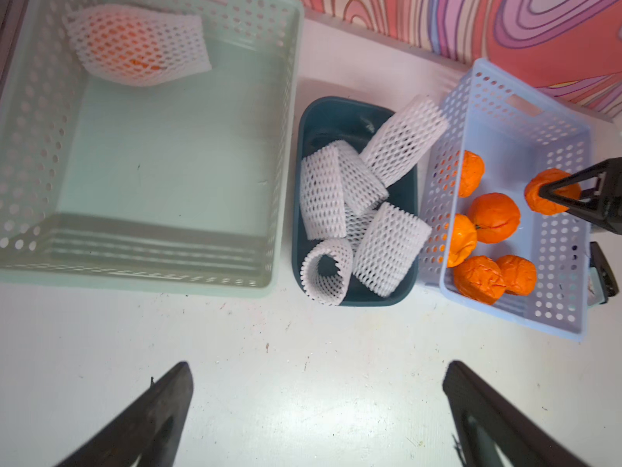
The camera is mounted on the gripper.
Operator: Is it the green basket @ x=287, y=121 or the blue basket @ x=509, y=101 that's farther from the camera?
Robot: blue basket
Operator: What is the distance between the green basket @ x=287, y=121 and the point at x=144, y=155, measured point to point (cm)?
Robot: 18
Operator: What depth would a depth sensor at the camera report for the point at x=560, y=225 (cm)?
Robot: 43
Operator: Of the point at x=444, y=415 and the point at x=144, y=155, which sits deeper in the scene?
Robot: point at x=444, y=415
